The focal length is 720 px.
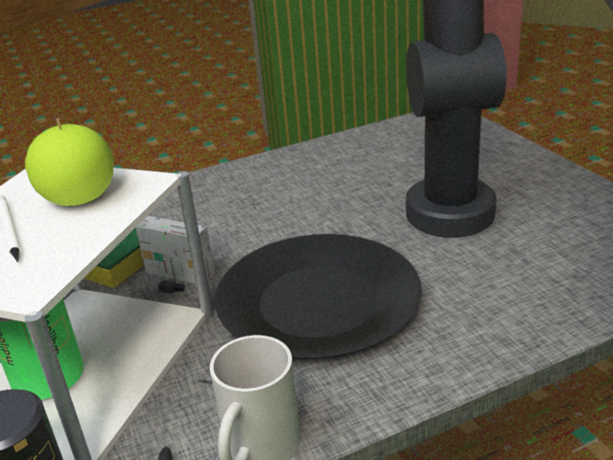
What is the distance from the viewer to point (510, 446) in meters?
1.400

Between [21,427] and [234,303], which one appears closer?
[21,427]

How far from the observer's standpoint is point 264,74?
2.422 m

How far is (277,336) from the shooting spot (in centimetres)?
77.8

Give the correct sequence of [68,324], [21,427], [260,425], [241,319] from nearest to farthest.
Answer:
[21,427] → [260,425] → [68,324] → [241,319]

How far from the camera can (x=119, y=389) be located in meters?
0.726

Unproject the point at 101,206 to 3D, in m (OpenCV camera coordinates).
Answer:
(-0.198, -0.023, 0.691)

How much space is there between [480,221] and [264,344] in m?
0.401

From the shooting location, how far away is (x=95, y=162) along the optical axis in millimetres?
664

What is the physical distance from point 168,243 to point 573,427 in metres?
0.971

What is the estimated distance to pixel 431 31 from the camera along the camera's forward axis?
0.840 meters

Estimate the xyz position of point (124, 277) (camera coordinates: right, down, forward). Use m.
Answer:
(-0.230, 0.060, 0.904)

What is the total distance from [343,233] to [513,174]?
0.294 meters

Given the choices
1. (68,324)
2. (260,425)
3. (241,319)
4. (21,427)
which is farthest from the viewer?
(241,319)

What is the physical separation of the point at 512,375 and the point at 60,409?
424mm

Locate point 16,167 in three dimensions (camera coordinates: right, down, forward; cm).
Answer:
(-110.0, -23.7, 271.6)

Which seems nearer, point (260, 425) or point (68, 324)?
point (260, 425)

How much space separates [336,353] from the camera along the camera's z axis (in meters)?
0.728

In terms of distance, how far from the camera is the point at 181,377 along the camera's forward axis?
745 mm

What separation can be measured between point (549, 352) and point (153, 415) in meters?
0.404

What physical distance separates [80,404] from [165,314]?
15.1cm

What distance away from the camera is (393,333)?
0.779 meters
